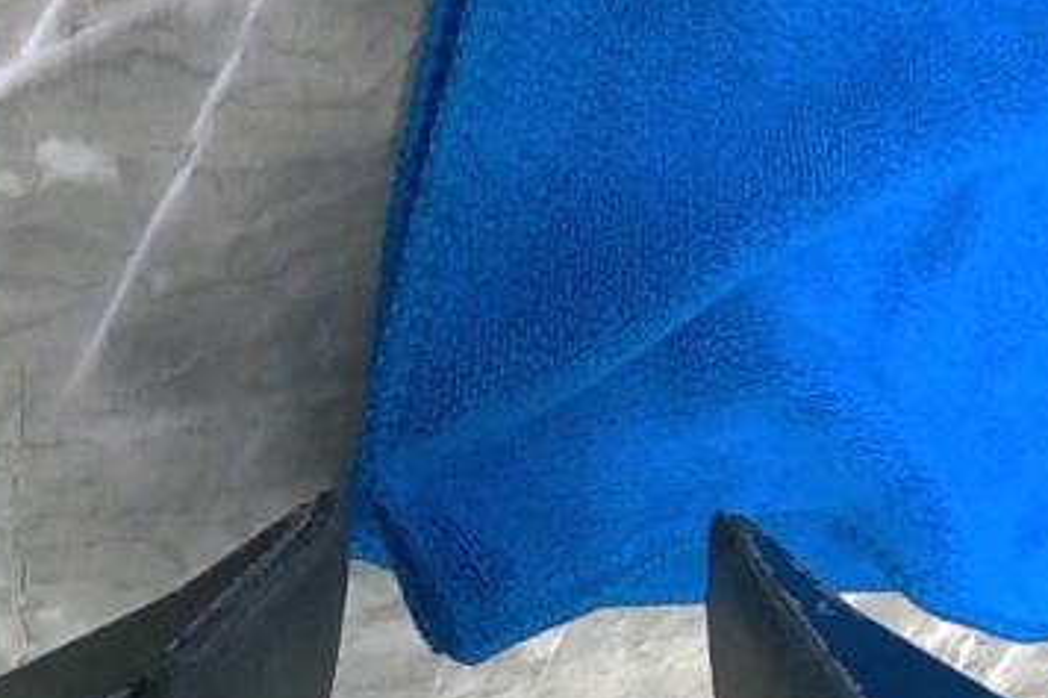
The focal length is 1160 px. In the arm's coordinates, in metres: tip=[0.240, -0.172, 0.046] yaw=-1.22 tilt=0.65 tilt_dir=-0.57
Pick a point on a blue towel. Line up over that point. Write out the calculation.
Blue towel: pixel (964, 101)
Spot straight below the gripper: (438, 442)
Offset right in the image ≈ 0.089 m
Offset up in the image ≈ 0.041 m
Image right, in the arm's axes = (cos(yaw), sin(yaw)) = (cos(-1.22), sin(-1.22)) = (0.344, -0.939)
Image up, in the arm's axes = (-sin(yaw), cos(yaw)) = (0.939, 0.344)
Move = offset right × image right + offset up × image up = 0.089 × (0.344, -0.939) + 0.041 × (0.939, 0.344) = (0.069, -0.069) m
Target = tip + move = (0.240, -0.172) + (0.069, -0.069) = (0.309, -0.241) m
Length of the move = √(0.069² + (-0.069)²) = 0.098 m
Lined up already (within 0.02 m)? 0.098 ≥ 0.02, so no
